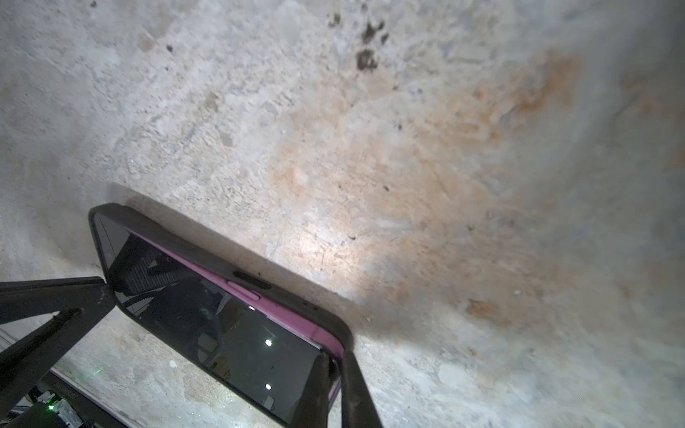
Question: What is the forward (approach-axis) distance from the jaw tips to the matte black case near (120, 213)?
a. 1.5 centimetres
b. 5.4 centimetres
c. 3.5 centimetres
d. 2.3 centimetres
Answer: b

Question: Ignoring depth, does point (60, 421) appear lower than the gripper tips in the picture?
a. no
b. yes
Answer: b

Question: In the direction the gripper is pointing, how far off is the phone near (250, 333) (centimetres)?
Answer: 2.1 centimetres

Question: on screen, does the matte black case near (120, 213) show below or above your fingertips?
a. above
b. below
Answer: a

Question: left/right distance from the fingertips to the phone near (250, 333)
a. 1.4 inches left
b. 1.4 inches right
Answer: a

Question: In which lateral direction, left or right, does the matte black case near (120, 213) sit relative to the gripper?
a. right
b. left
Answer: b

